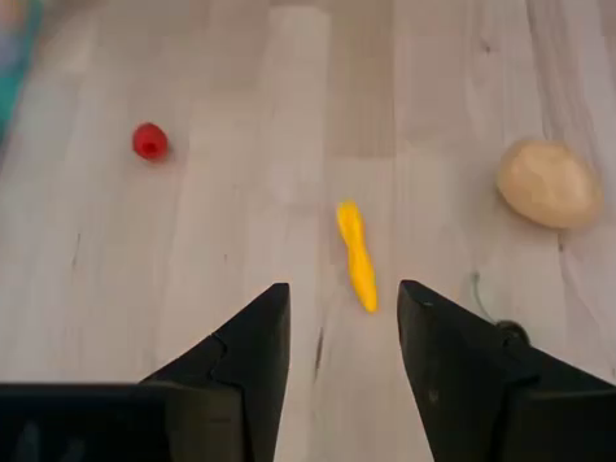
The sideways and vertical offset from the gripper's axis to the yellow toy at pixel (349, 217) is 21 mm to the right and 23 mm down.
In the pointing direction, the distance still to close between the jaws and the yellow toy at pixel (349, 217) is 146 mm.
